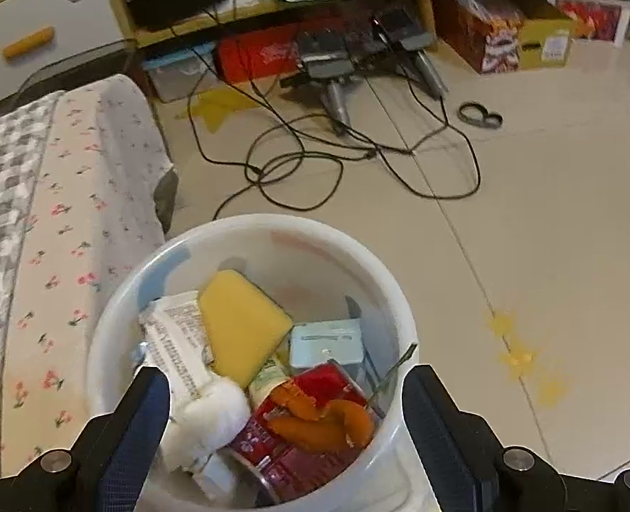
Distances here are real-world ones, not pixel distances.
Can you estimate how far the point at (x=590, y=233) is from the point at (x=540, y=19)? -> 54.0 cm.
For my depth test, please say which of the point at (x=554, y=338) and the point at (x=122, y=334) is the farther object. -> The point at (x=554, y=338).
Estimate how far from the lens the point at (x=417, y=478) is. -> 33.8 cm.
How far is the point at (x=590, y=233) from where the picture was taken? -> 61.2 cm.
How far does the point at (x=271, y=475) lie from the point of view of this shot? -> 21.1 cm.
